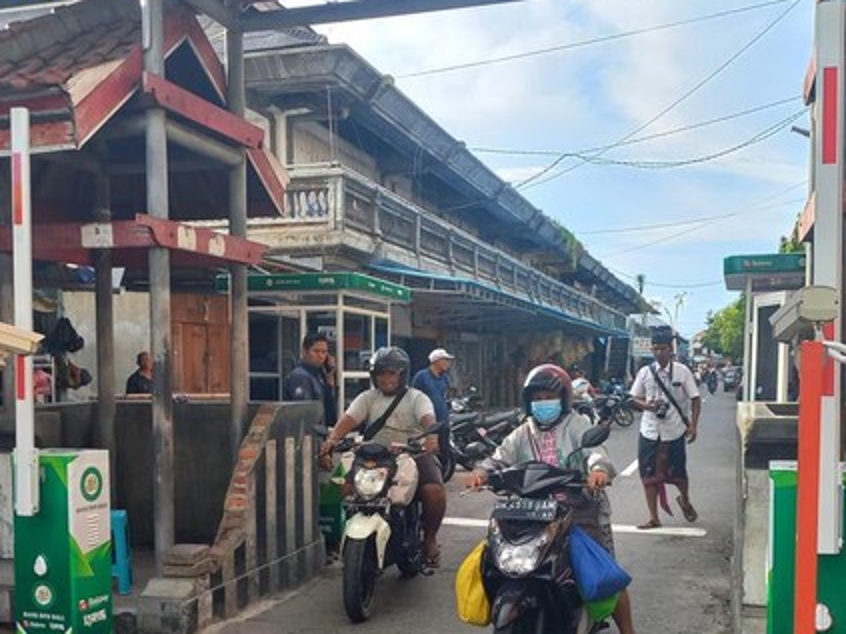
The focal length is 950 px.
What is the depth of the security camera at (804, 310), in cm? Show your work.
Edge pixels: (773, 334), (839, 291)
Real size ~ 26.0 cm
Size in the image = sqrt((839 - 773)**2 + (334 - 291)**2) = 79 px
Depth = focal length * real size / size in the image = 950 * 26.0 / 79 = 312.7 cm
